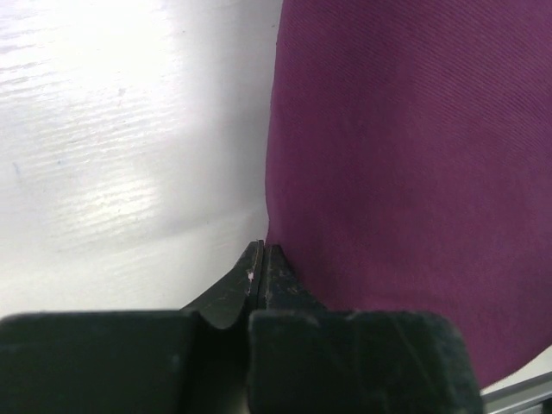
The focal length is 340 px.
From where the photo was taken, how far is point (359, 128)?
0.121 meters

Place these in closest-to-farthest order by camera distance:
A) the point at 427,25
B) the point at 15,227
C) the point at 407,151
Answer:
the point at 427,25, the point at 407,151, the point at 15,227

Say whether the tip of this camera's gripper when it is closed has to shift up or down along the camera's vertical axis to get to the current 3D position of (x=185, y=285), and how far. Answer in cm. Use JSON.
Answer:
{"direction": "down", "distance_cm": 2.5}

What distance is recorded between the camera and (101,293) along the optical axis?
177mm

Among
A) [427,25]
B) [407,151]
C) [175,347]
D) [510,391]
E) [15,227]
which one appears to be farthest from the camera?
[510,391]

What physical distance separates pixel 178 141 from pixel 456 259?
0.135 meters

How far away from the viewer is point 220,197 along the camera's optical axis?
16.7cm

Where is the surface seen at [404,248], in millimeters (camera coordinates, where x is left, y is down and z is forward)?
(-54, 16, 144)

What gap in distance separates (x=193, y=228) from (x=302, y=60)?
0.097 metres

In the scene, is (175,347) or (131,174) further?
(131,174)

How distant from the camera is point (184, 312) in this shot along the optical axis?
0.117 ft

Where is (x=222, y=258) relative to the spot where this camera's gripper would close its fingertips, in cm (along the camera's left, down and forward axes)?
(2.5, 0.9, 3.4)

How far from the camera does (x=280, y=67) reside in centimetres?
12.3

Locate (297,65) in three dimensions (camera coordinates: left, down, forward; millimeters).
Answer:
(-7, -52, 118)

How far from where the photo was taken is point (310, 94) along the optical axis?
0.119m

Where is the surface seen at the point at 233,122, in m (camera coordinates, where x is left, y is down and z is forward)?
(0.020, -0.040, 0.151)

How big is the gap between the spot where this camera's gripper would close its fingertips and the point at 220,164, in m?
0.045

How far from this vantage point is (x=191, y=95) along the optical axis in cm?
14.2

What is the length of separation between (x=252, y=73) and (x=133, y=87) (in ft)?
0.161

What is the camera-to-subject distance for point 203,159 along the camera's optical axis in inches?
6.15

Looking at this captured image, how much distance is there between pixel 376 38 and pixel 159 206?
11.7cm

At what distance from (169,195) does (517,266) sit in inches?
6.58

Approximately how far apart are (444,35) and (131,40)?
0.365ft

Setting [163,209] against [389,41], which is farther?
[163,209]

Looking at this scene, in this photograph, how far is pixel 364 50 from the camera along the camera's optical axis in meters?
0.108

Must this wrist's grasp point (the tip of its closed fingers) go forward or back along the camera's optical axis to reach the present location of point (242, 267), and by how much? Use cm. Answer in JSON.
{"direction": "back", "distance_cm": 4.0}

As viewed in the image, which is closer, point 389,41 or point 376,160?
point 389,41
